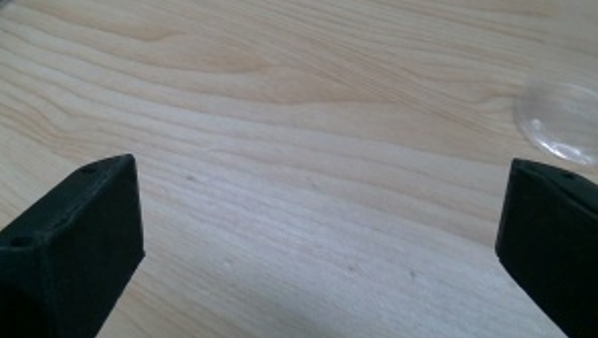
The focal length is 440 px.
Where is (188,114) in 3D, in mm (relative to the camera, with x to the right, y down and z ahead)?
(-47, -23, 185)

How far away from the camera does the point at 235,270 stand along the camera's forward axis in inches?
5.80

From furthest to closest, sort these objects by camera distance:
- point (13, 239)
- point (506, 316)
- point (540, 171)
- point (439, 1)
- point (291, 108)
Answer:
point (439, 1) → point (291, 108) → point (506, 316) → point (540, 171) → point (13, 239)

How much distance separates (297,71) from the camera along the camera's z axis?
202 millimetres

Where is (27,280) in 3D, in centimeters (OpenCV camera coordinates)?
(-3.9, 1.6, 6.1)

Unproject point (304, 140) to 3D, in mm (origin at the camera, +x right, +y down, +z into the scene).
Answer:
(2, -12, 179)

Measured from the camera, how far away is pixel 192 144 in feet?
0.58

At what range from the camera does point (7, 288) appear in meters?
0.06

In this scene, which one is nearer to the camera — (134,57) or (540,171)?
(540,171)

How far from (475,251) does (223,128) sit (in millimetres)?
107

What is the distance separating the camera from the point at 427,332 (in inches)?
5.47

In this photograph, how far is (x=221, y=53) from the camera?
0.21 meters

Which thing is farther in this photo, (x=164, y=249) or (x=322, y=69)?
(x=322, y=69)

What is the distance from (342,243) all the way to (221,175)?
53 mm

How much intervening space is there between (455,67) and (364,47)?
0.04 m

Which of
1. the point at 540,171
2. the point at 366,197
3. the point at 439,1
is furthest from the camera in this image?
the point at 439,1

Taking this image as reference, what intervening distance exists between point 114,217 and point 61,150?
110mm

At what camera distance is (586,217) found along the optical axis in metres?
0.07

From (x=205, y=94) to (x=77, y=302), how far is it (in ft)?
0.44

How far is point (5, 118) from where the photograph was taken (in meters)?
0.18

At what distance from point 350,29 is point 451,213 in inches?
4.23

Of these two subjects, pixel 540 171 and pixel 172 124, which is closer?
pixel 540 171

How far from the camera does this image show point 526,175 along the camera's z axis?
0.288 feet
